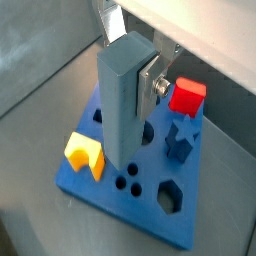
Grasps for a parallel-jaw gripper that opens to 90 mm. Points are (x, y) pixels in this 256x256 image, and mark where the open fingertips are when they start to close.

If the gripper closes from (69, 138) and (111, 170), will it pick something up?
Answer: Yes

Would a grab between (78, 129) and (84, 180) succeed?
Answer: Yes

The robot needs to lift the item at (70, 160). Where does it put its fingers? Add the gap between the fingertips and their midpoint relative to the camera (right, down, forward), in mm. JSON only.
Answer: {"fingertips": [[63, 147], [111, 174]], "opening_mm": 89, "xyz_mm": [-62, 40, 252]}

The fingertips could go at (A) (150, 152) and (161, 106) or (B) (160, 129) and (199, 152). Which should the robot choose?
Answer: B

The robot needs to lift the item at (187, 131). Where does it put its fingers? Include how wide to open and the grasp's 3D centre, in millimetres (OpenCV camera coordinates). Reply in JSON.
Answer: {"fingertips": [[163, 128], [195, 154]], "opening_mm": 63, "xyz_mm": [93, 17, 268]}

